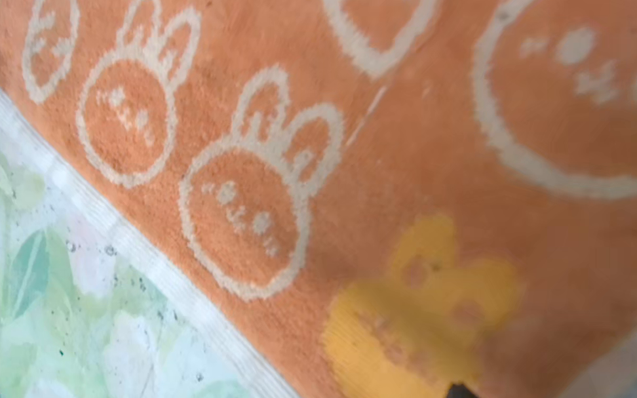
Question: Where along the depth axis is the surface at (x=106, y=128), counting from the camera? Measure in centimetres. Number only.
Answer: 16.7

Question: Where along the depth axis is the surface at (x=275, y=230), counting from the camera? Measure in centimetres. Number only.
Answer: 14.4

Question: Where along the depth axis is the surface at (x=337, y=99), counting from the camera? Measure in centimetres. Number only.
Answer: 12.9

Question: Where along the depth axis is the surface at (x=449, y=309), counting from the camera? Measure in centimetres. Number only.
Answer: 12.7

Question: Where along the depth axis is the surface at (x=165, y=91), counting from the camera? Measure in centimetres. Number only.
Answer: 15.4

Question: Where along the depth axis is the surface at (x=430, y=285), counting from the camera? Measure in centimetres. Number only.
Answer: 12.8

